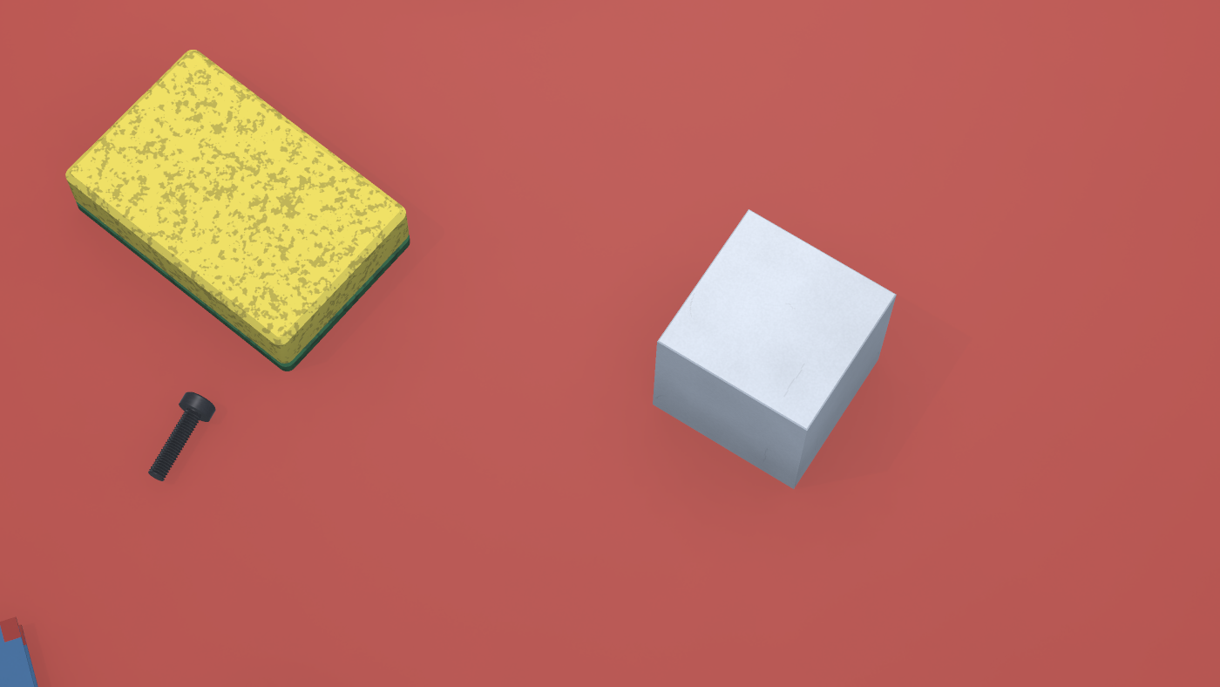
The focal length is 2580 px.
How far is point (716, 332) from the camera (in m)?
0.80
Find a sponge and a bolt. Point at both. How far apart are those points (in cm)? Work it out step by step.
Sponge: pixel (240, 208), depth ≈ 84.8 cm
Bolt: pixel (182, 431), depth ≈ 83.6 cm
Gap in the image plane ≈ 7.5 cm
Depth gap = 84.8 − 83.6 = 1.2 cm
Total distance = √(gap in the image plane² + depth gap²) = √(7.5² + 1.2²) = 7.6 cm
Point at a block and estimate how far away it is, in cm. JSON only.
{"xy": [770, 348], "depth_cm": 79.9}
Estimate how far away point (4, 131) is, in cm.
88.6
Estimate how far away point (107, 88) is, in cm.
89.3
